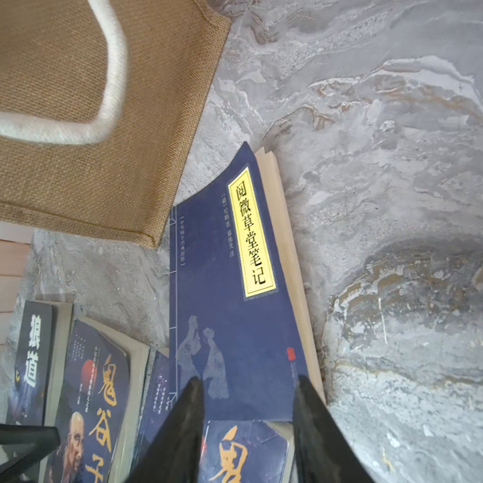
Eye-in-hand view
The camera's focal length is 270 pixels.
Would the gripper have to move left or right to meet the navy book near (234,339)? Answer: left
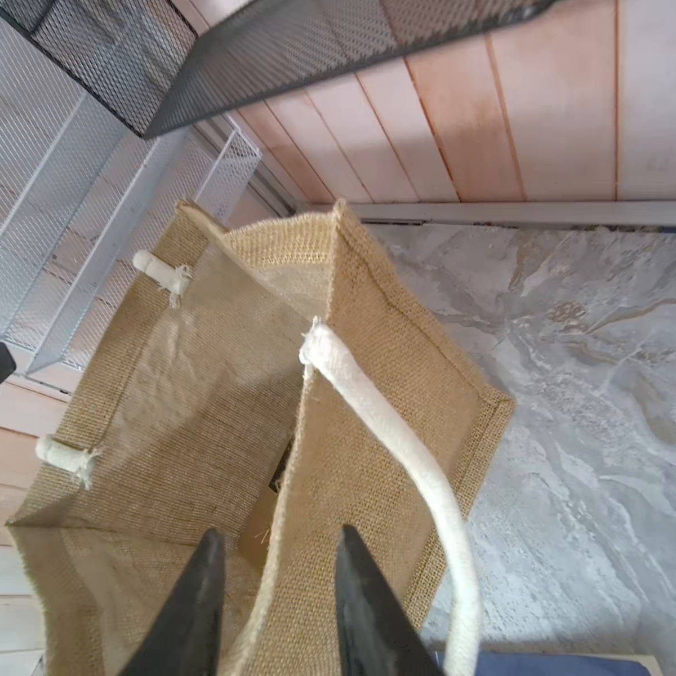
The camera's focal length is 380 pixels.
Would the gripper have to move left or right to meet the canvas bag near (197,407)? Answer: left
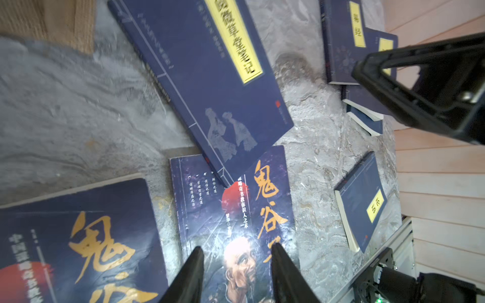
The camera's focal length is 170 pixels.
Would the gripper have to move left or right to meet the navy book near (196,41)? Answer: left
